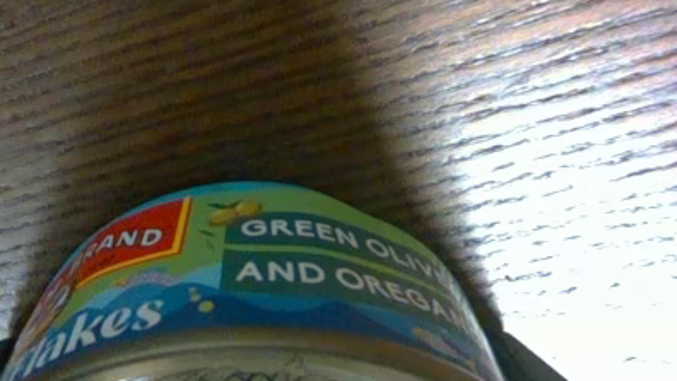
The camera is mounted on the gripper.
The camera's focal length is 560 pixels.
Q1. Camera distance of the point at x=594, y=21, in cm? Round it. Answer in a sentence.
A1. The point at x=594, y=21 has a depth from the camera of 8 centimeters.

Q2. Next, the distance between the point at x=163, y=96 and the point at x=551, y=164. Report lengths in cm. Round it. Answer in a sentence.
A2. The distance from the point at x=163, y=96 to the point at x=551, y=164 is 6 centimeters.

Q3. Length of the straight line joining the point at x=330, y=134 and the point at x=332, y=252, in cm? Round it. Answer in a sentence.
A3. distance from the point at x=330, y=134 to the point at x=332, y=252 is roughly 2 centimeters

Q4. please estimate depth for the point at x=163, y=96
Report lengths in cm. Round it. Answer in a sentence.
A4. Seen from the camera, the point at x=163, y=96 lies at a depth of 7 centimeters.

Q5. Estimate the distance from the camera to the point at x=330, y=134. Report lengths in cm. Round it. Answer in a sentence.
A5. The point at x=330, y=134 lies at roughly 8 centimeters from the camera.

